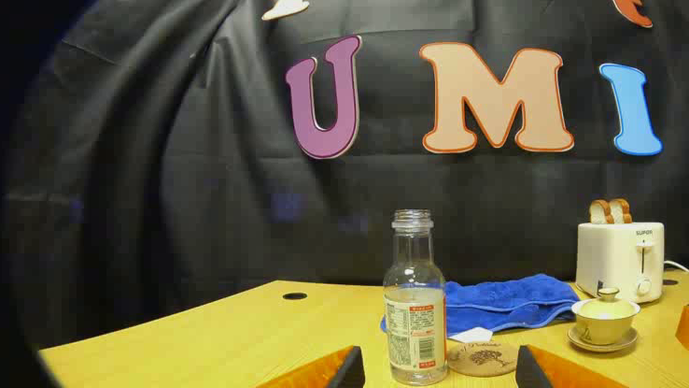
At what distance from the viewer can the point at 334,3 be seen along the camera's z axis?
2.411 ft

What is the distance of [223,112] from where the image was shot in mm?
799

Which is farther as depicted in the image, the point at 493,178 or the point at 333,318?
the point at 493,178

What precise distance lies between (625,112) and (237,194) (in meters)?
1.014

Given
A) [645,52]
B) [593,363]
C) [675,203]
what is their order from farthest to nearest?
[645,52] → [675,203] → [593,363]

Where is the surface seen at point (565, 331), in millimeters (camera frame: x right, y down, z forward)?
(286, 214, 281)

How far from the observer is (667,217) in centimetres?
38.4

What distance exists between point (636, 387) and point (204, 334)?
574 millimetres

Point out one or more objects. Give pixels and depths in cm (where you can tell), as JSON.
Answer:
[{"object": "water bottle", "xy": [415, 300]}, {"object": "coaster", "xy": [483, 358], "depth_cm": 26.5}]

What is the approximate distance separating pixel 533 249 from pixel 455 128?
13.67 inches

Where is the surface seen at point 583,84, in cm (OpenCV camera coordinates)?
(52.8, -32.3, 49.7)

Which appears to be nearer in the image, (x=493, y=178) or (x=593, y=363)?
(x=593, y=363)

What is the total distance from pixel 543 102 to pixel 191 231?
95.9cm

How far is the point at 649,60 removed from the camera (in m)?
0.418

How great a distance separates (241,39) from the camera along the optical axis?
0.817 metres

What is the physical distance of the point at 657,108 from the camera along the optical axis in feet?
1.349

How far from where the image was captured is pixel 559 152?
0.516 m

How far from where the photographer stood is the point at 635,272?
0.925 ft
